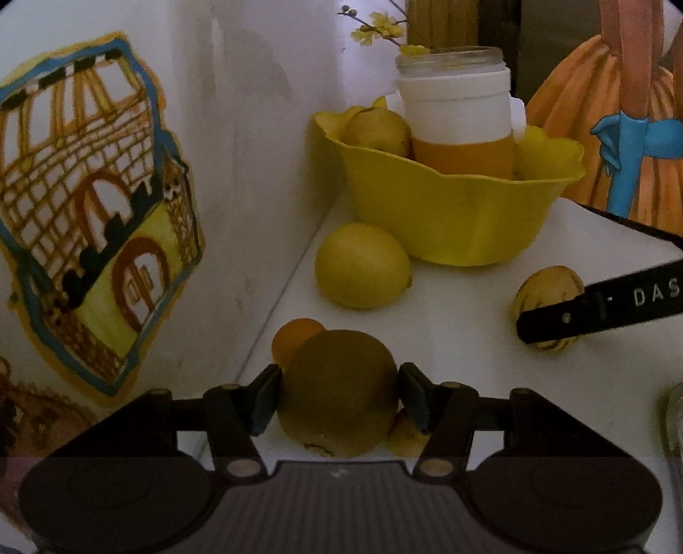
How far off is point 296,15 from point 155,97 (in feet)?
0.497

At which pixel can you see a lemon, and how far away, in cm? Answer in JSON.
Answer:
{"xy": [361, 265], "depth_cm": 19.3}

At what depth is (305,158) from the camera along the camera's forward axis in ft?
0.779

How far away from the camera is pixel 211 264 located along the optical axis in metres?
0.138

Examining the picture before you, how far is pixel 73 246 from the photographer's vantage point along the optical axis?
6.9 cm

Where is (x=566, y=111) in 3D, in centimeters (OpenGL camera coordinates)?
(38.5, 29.1, -41.6)

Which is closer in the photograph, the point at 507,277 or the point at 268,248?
the point at 268,248

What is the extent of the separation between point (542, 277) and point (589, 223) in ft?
0.707

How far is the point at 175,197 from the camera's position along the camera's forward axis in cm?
11.0

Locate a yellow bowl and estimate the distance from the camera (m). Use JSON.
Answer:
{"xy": [452, 216], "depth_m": 0.190}

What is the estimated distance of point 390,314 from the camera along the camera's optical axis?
216 millimetres

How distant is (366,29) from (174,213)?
214mm

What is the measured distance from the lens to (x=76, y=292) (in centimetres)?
7.0

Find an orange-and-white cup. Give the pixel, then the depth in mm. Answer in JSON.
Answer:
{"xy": [459, 114], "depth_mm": 181}

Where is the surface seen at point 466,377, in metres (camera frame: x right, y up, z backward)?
(0.073, -0.058, -0.177)

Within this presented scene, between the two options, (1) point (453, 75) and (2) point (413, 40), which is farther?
(2) point (413, 40)

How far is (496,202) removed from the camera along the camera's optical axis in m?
0.171

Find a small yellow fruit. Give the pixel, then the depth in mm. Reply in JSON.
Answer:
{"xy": [403, 433], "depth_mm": 134}

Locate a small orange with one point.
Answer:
[295,342]

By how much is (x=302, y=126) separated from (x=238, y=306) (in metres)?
0.142

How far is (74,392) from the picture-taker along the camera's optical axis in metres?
0.067

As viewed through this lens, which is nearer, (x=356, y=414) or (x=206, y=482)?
(x=206, y=482)

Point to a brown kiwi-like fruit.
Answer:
(339,391)
